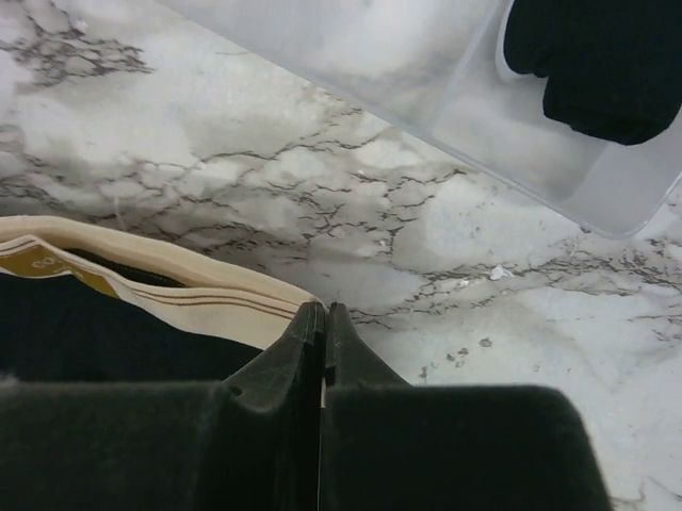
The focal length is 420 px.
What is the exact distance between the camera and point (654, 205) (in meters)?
0.179

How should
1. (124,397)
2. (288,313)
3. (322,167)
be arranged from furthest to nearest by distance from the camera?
1. (322,167)
2. (288,313)
3. (124,397)

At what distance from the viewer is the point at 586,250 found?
188mm

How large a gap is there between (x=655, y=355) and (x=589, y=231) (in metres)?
0.072

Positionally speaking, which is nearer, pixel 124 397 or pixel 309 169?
pixel 124 397

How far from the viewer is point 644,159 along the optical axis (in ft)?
0.570

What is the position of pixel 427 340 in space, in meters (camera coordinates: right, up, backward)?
(0.043, -0.042, -0.213)

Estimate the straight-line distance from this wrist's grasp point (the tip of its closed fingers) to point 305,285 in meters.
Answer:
0.067

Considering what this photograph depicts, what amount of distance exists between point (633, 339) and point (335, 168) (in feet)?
0.536

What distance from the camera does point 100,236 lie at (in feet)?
0.576

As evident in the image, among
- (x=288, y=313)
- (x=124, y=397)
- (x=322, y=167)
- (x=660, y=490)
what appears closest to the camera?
(x=124, y=397)

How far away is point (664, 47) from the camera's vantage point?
0.124 meters

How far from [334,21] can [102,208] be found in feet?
0.489

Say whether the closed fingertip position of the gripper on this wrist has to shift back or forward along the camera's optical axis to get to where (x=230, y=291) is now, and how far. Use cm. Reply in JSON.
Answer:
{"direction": "forward", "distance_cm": 1.9}

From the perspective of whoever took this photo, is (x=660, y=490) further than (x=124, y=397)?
Yes

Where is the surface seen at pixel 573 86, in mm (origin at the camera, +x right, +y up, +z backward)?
(74, 55, -133)

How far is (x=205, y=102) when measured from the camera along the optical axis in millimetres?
193

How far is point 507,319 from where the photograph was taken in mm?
204

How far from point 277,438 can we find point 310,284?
0.165 meters

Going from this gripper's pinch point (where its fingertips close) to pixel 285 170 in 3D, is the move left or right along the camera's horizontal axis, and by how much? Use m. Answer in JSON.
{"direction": "left", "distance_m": 0.022}

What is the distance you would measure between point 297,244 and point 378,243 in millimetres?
40

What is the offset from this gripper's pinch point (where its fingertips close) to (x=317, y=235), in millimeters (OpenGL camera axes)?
(-8, 31, -56)

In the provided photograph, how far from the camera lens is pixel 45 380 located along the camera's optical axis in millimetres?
254

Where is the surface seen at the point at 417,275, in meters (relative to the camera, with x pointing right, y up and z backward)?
(0.035, -0.008, -0.204)

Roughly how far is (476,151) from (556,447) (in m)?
0.169

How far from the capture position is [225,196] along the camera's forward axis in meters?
0.206
